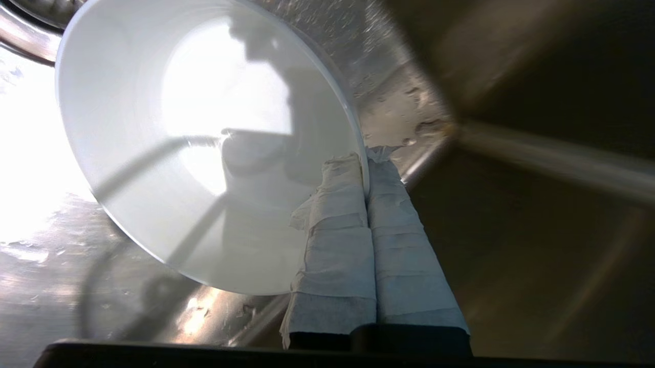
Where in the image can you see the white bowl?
(204, 148)

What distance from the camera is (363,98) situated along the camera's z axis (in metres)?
0.255

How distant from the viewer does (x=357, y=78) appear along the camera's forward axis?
0.243 meters

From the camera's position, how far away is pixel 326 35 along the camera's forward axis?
218 millimetres
